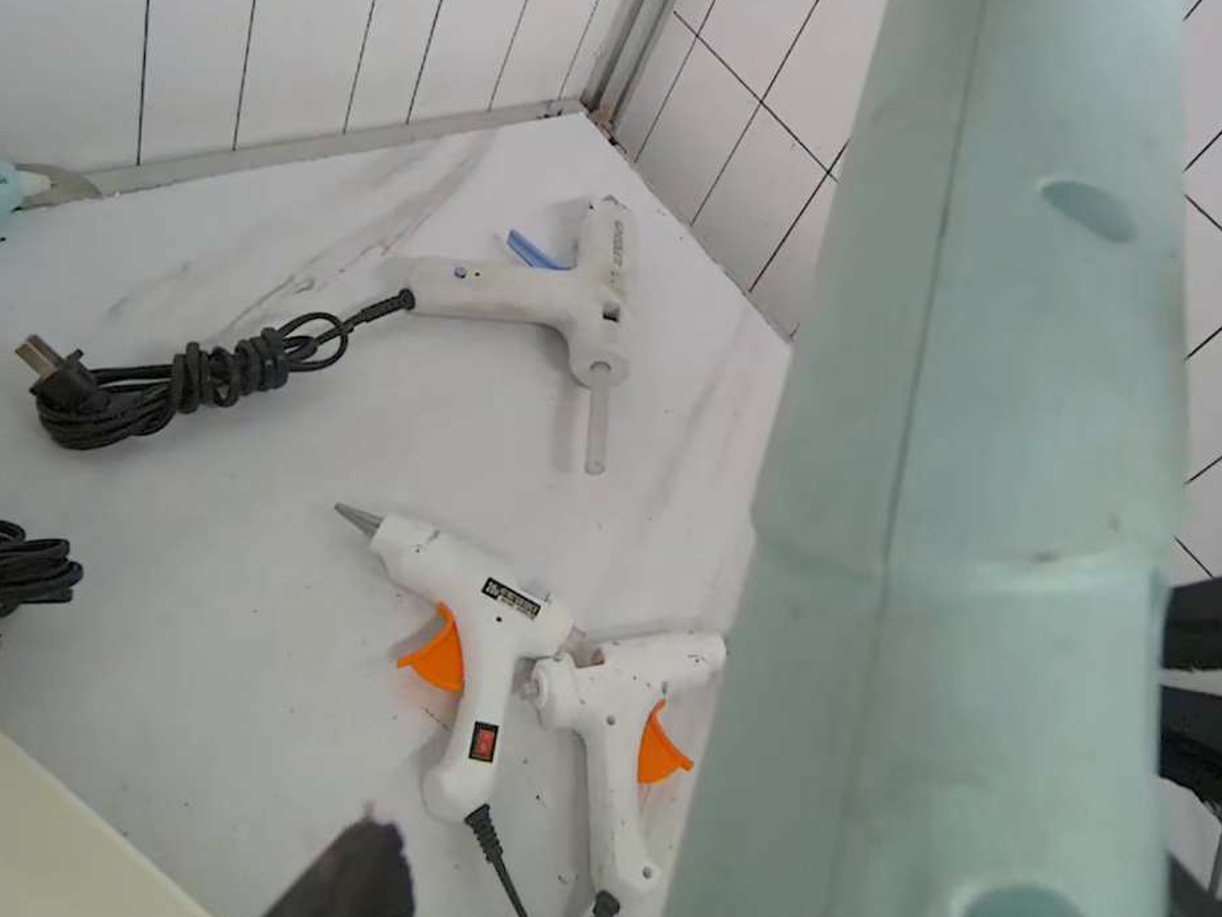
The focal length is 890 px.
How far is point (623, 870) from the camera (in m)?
0.392
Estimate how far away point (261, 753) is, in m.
0.361
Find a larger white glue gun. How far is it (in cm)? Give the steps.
Pixel: (501, 621)
Opposite edges: (399, 662), (567, 611)
Size in the image = sqrt((567 - 399)^2 + (662 - 611)^2) = 176 px
Actual size ≈ 8.0 cm
Depth = focal length * actual size / size in the image = 890 * 8.0 / 176 = 40.5 cm
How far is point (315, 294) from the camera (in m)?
0.510
